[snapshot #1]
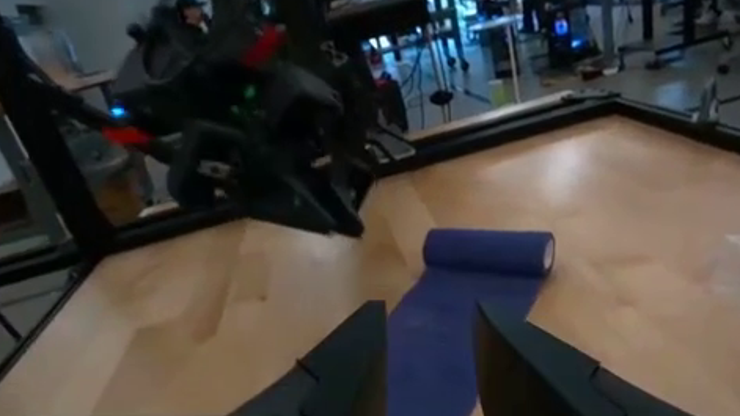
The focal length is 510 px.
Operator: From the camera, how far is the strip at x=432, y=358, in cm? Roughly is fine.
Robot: I'd say 33 cm.
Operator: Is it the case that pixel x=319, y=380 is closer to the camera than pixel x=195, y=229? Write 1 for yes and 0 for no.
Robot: 1
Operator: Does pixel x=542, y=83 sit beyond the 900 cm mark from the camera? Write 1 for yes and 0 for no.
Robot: 0
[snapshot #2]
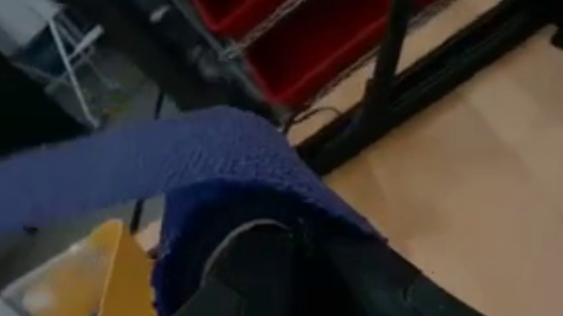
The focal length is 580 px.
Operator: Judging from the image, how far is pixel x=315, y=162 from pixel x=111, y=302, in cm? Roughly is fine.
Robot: roughly 29 cm
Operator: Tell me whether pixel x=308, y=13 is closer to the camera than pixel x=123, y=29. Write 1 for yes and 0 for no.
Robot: 0
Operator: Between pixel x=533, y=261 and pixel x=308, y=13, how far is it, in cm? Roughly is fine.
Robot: Around 167 cm, point to point.
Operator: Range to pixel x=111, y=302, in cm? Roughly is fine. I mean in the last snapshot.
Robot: It's roughly 59 cm from the lens.
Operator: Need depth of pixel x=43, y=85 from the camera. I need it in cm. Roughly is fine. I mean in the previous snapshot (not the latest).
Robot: 61 cm or so.
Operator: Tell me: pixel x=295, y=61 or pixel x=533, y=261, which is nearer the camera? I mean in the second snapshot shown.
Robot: The closer one is pixel x=533, y=261.
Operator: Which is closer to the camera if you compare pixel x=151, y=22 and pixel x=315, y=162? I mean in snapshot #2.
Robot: Pixel x=151, y=22 is nearer.
